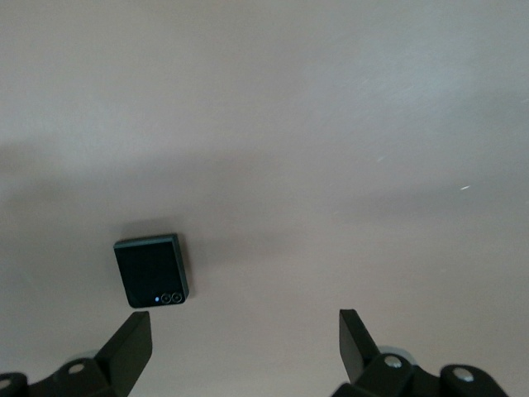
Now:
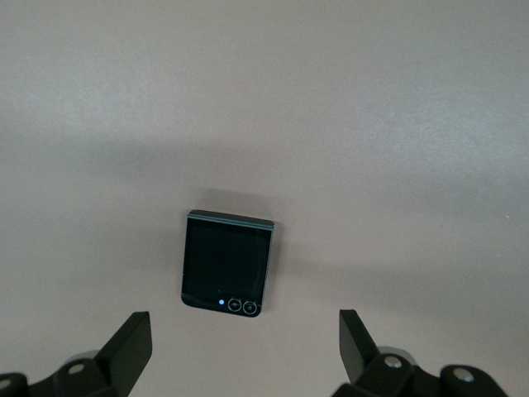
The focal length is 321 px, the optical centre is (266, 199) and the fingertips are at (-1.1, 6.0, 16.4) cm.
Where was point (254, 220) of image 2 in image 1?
[161, 236]
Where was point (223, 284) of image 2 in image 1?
[154, 287]
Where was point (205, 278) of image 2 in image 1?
[140, 286]
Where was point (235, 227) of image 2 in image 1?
[149, 245]
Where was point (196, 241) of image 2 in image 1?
[126, 263]
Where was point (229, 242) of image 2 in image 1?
[148, 257]
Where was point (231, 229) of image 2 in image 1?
[147, 247]
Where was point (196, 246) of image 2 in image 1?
[126, 266]
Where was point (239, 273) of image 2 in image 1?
[161, 276]
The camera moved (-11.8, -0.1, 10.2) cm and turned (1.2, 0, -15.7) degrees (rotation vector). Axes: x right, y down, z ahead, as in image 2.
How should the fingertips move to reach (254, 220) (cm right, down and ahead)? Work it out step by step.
Same point in image 1: (161, 236)
Lens distortion: small
Corrected for the turn = (161, 236) rotated by (-1.2, 0, 15.7) degrees = (154, 213)
Shift in x = 154 - 254 = -100 px
Pixels from centre = 154 - 266 = -112 px
Depth = (focal length × move right - pixels from centre × move ahead) / shift = (321 × (-11.8) - (-112) × 10.2) / (-100) = (-3787.8 - (-1142.4)) / (-100) = -2645.4 / (-100) = 26.5 cm
Right of the camera = (x - centre x) × depth / focal length = (254 - 266) × 26.5 / 321 = -1.0 cm
Down from the camera = (y - centre y) × depth / focal length = (220 - 199) × 26.5 / 321 = 1.7 cm
Offset = (right, down, depth) - fingertips = (-1.0, 1.7, 26.5) - (-1.1, 6.0, 16.4) = (0.1, -4.3, 10.1) cm
Would closing now pinch that exact spot? no
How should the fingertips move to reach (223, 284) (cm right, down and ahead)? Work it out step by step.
Same point in image 1: (154, 287)
Lens distortion: small
Corrected for the turn = (154, 287) rotated by (-1.2, 0, 15.7) degrees = (133, 260)
Shift in x = 133 - 223 = -90 px
Pixels from centre = 133 - 266 = -133 px
Depth = (focal length × move right - pixels from centre × move ahead) / shift = (321 × (-11.8) - (-133) × 10.2) / (-90) = (-3787.8 - (-1356.6)) / (-90) = -2431.2 / (-90) = 27.0 cm
Right of the camera = (x - centre x) × depth / focal length = (223 - 266) × 27.0 / 321 = -3.6 cm
Down from the camera = (y - centre y) × depth / focal length = (284 - 199) × 27.0 / 321 = 7.1 cm
Offset = (right, down, depth) - fingertips = (-3.6, 7.1, 27.0) - (-1.1, 6.0, 16.4) = (-2.5, 1.1, 10.6) cm
Would closing now pinch that exact spot? no
